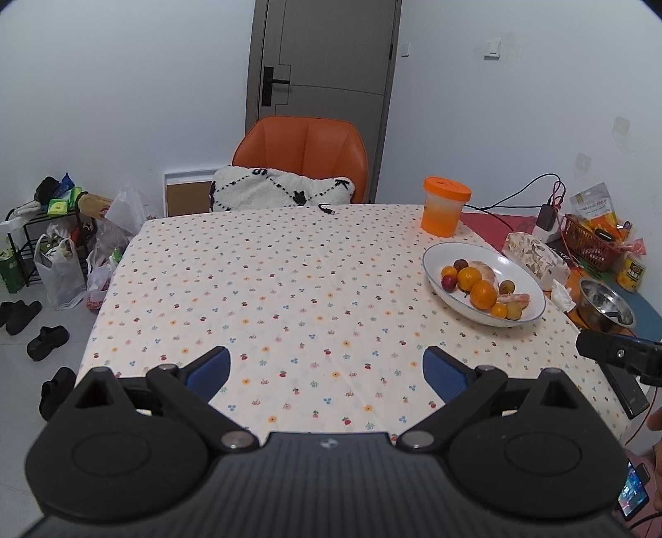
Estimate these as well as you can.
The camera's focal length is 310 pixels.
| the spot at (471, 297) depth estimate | 0.40 m |
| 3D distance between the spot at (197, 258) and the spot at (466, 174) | 1.22 m |
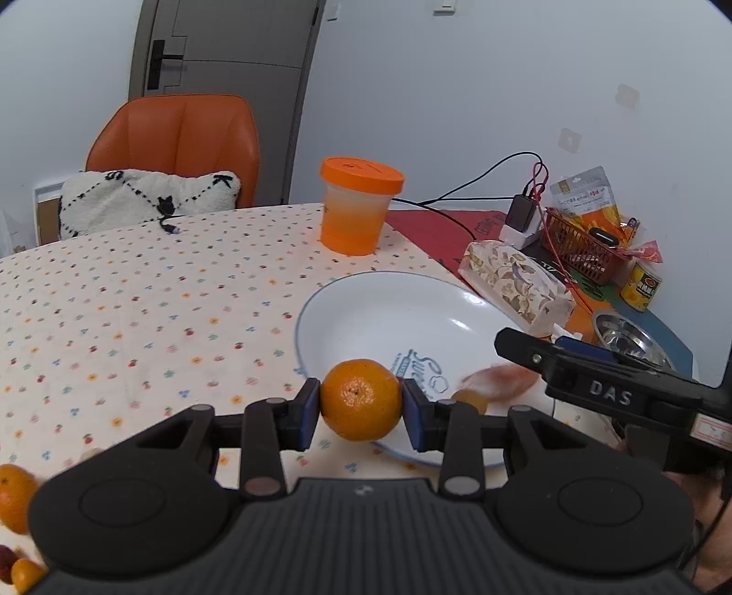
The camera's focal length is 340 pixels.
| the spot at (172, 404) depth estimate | 0.20 m |
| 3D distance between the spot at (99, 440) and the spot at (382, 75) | 1.33 m |
